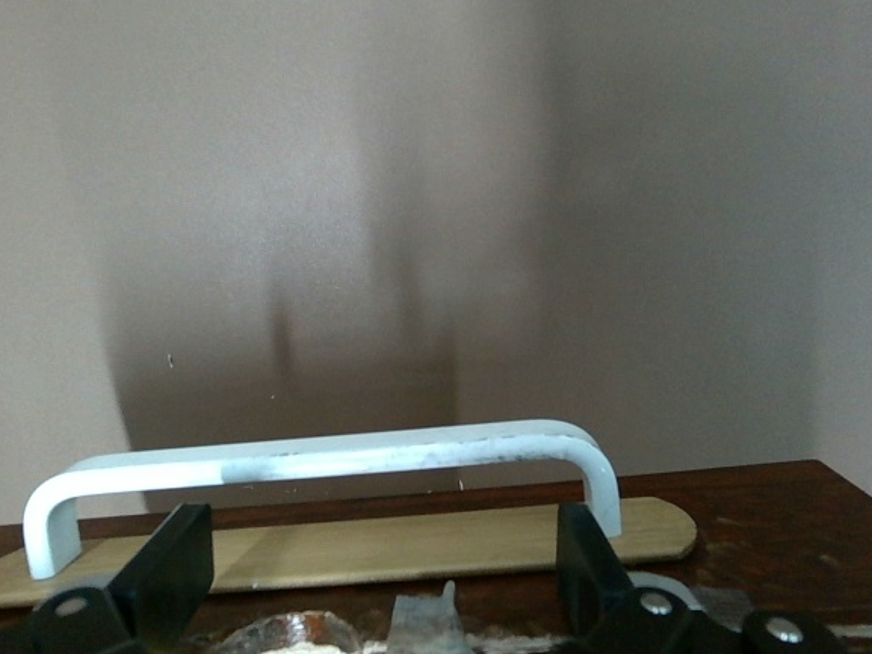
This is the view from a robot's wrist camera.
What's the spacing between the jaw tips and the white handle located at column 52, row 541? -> approximately 106mm
